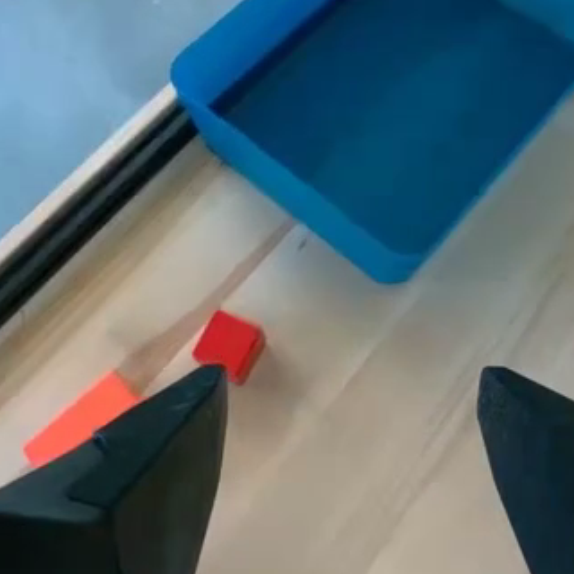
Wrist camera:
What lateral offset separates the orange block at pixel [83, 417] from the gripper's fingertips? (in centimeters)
Left by 12.9 cm
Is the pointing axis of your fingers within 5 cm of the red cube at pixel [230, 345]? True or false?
False
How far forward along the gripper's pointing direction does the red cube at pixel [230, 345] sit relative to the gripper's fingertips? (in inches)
7.5 in
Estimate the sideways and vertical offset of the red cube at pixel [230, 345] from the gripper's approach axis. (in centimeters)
Left by 5.4 cm; down by 7.8 cm
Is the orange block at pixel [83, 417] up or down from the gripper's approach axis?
Down
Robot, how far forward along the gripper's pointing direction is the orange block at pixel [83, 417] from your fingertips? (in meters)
0.164 m
